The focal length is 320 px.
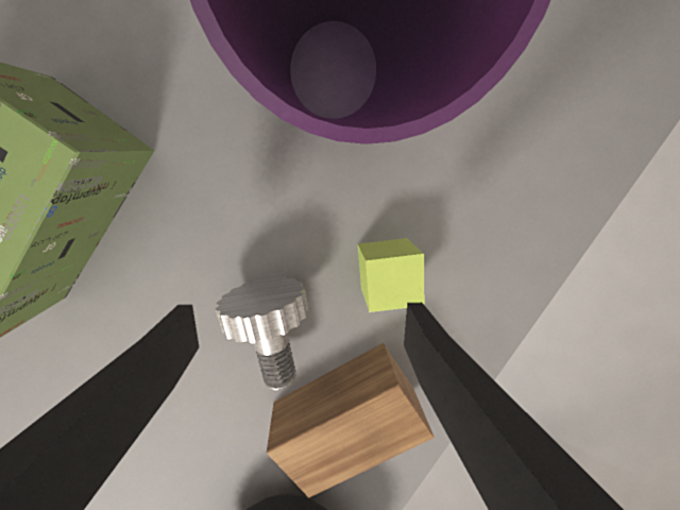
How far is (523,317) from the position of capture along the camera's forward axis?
8.53 inches

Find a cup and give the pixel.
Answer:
(369, 58)

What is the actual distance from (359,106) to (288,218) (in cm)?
7.0

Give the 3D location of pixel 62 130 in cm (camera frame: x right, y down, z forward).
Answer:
(-10.4, -4.6, 11.2)

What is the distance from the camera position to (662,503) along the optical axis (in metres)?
1.599

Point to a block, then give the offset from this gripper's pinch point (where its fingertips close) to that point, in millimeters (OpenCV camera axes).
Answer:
(391,274), offset (43, -20, 33)

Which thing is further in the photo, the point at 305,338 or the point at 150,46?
the point at 305,338

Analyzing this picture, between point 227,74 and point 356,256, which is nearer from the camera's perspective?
point 227,74

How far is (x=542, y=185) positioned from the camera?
189 mm

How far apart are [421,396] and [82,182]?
236mm

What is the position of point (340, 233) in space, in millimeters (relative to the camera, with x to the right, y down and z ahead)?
(-1, -13, 187)

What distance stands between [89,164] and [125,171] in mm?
32

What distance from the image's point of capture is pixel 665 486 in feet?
5.118

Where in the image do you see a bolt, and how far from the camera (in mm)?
[266, 320], 148 mm

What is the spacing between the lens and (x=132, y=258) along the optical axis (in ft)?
0.590

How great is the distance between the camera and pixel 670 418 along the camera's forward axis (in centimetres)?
141.7

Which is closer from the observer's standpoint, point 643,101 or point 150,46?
point 150,46

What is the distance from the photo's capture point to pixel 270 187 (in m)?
0.174

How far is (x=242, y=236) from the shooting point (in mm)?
182

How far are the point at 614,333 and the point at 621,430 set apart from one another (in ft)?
1.693
